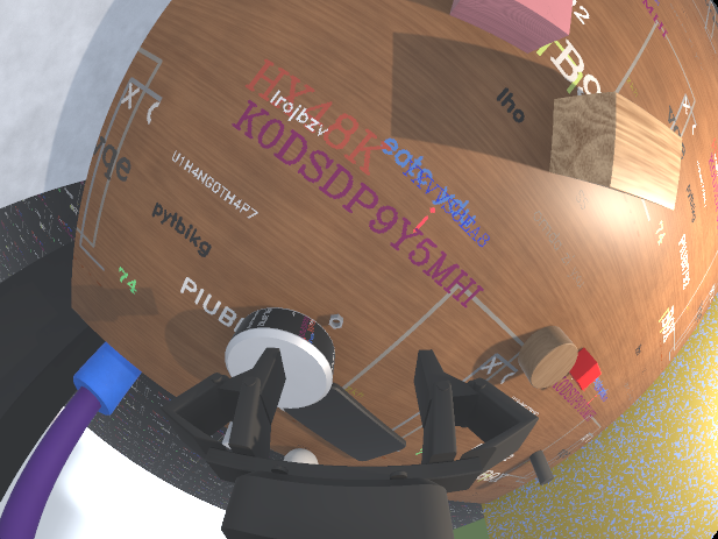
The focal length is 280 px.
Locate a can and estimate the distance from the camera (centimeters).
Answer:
(297, 352), 17.9 centimeters

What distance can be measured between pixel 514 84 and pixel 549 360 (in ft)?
0.722

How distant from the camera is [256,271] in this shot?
193 mm

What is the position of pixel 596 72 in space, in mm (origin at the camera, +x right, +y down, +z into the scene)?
(189, -156, 122)

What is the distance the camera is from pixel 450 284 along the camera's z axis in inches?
7.76

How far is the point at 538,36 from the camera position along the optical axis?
0.328 feet

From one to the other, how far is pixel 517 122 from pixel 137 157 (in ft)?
0.909

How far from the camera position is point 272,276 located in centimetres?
19.5

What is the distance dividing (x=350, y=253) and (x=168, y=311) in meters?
0.176

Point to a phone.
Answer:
(348,425)

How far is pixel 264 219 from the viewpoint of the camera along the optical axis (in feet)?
0.582

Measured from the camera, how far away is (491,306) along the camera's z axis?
0.674 ft

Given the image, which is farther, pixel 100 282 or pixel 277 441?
pixel 277 441

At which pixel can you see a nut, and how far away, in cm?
(334,324), 20.9 cm

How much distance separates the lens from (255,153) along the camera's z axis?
159 millimetres

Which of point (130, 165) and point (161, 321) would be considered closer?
point (130, 165)

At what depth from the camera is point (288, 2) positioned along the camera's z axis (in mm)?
116

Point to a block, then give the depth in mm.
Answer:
(616, 147), 94 mm

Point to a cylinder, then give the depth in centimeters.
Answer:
[547, 356], 19.3 centimeters

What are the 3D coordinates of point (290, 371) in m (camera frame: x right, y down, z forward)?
(-0.049, 0.074, 0.187)

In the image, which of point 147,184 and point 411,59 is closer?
point 411,59

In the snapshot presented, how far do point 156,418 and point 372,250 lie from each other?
2542 millimetres
